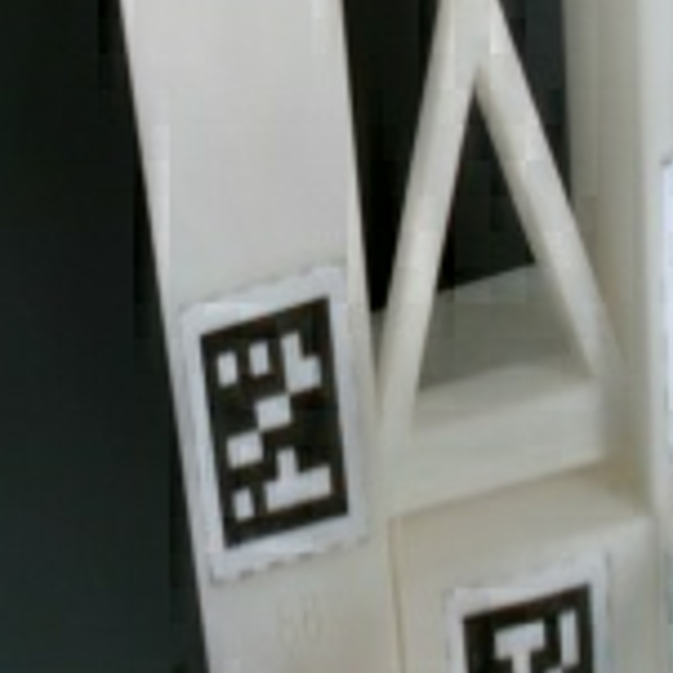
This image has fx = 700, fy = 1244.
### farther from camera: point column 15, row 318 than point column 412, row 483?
Yes

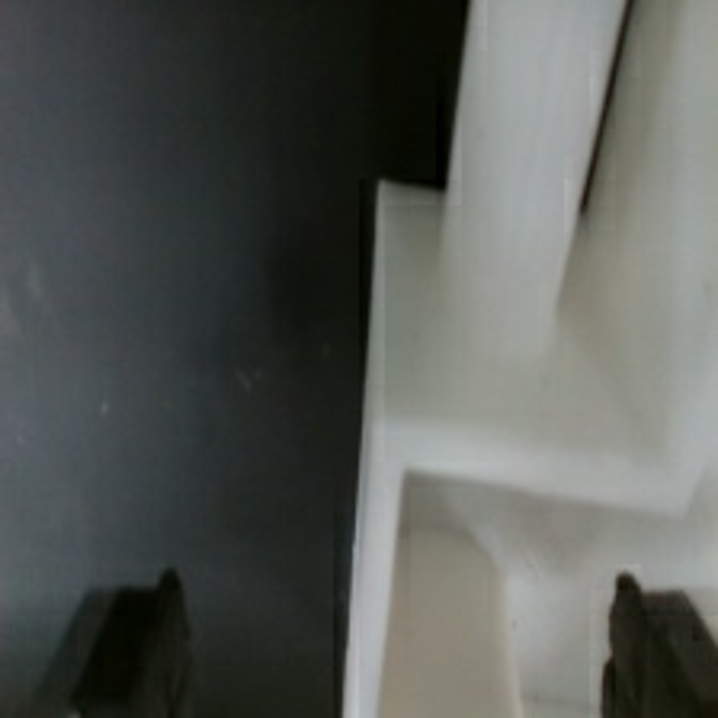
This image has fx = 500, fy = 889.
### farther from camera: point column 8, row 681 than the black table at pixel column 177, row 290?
Yes

